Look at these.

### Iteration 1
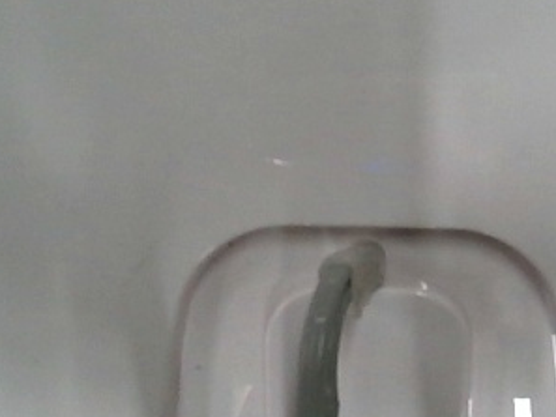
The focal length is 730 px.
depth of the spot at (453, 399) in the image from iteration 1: 161 millimetres

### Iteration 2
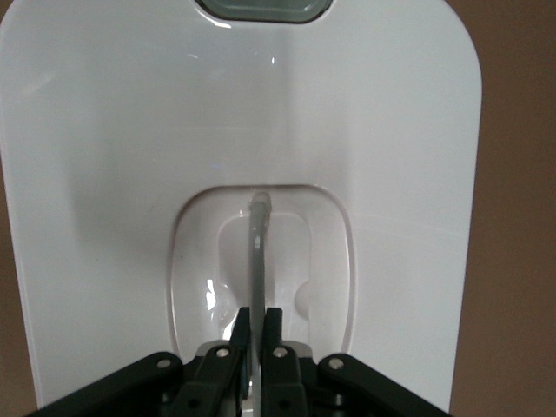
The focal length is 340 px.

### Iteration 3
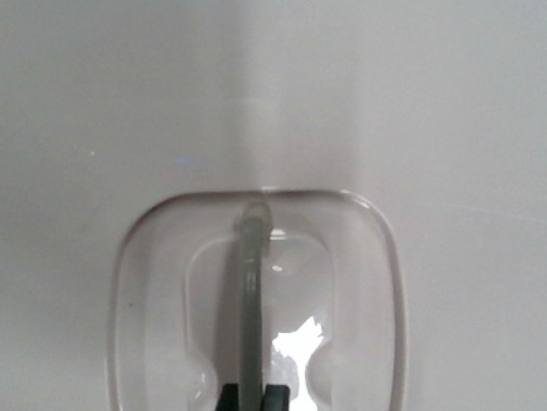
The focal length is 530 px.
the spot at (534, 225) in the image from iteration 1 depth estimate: 153 millimetres
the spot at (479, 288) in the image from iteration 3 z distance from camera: 190 millimetres
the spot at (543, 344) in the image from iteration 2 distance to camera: 432 millimetres
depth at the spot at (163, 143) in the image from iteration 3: 170 millimetres
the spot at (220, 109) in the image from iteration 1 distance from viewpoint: 162 millimetres
